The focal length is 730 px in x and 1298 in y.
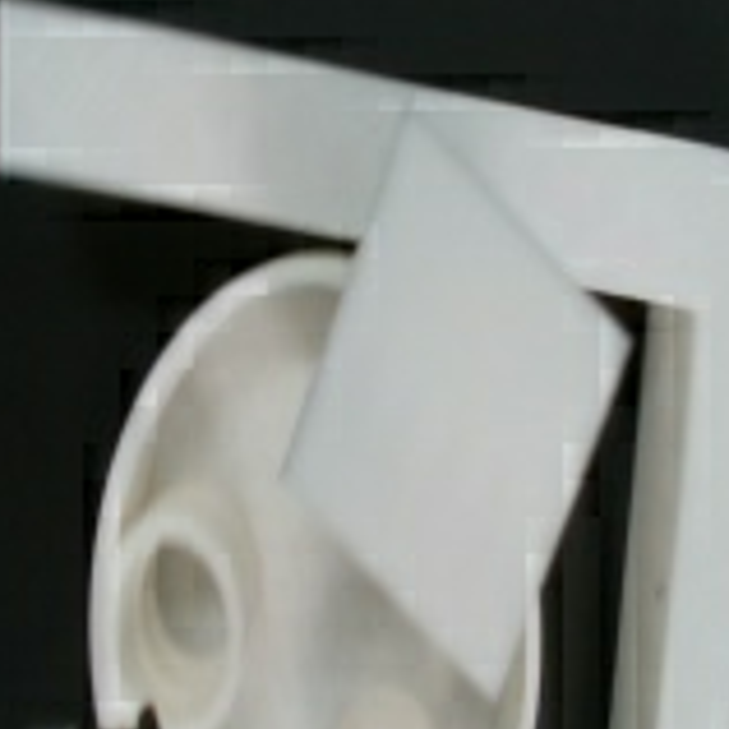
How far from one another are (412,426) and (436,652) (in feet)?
0.32

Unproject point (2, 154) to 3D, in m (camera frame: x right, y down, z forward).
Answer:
(-0.075, -0.025, 0.160)

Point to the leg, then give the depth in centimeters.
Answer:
(454, 389), 9.9 centimeters

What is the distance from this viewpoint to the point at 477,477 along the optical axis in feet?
0.33

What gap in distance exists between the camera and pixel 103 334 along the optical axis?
19.3 centimetres

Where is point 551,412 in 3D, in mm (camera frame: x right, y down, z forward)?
(26, 4, 98)

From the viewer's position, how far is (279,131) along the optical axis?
0.16 meters

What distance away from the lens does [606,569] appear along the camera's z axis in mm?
193

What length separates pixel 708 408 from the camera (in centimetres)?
15.9

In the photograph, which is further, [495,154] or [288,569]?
[288,569]

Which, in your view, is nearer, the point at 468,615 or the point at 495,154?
the point at 468,615

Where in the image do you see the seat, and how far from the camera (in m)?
(233, 491), 0.183 m

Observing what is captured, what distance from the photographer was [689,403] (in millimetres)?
159

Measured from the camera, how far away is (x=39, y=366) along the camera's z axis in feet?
0.64

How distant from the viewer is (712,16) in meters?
0.18

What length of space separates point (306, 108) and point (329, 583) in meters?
0.07

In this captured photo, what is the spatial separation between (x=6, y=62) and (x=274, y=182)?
2.20 inches

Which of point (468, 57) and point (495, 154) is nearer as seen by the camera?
point (495, 154)

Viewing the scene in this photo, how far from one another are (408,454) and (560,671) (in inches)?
4.51
